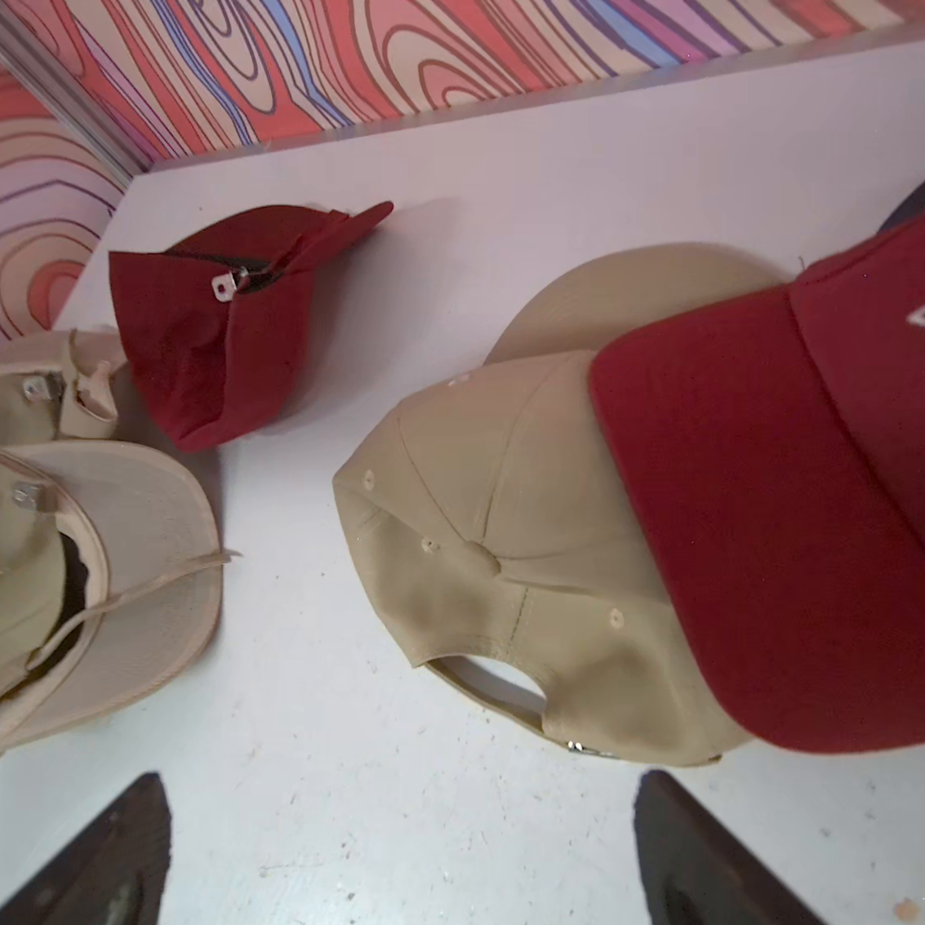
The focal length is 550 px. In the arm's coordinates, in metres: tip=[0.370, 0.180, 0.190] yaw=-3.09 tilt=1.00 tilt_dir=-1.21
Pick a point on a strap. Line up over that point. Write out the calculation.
Strap: pixel (214, 559)
Spot straight below the gripper: (582, 794)
Error right in the image ≈ -0.231 m
Error up in the image ≈ 0.132 m
Image right, in the arm's axes = (cos(yaw), sin(yaw)) = (cos(-3.09), sin(-3.09)) = (-0.999, -0.052)
Image up, in the arm's axes = (-sin(yaw), cos(yaw)) = (0.052, -0.999)
Move = error right · image right + error up · image up = -0.231 · (-0.999, -0.052) + 0.132 · (0.052, -0.999) = (0.238, -0.120) m
Goal = tip + move = (0.370, 0.180) + (0.238, -0.120) = (0.608, 0.060) m
Length of the move = √(0.238² + (-0.120)²) = 0.267 m
Already lined up (within 0.02 m)? 0.267 ≥ 0.02, so no
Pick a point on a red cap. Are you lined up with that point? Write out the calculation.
Red cap: pixel (916, 443)
Spot straight below the gripper: (582, 794)
Error right in the image ≈ 0.122 m
Error up in the image ≈ 0.089 m
Image right, in the arm's axes = (cos(yaw), sin(yaw)) = (cos(-3.09), sin(-3.09)) = (-0.999, -0.052)
Image up, in the arm's axes = (-sin(yaw), cos(yaw)) = (0.052, -0.999)
Move = error right · image right + error up · image up = 0.122 · (-0.999, -0.052) + 0.089 · (0.052, -0.999) = (-0.117, -0.095) m
Goal = tip + move = (0.370, 0.180) + (-0.117, -0.095) = (0.253, 0.085) m
Length of the move = √((-0.117)² + (-0.095)²) = 0.151 m
Lined up (within 0.02 m)? 0.151 ≥ 0.02, so no
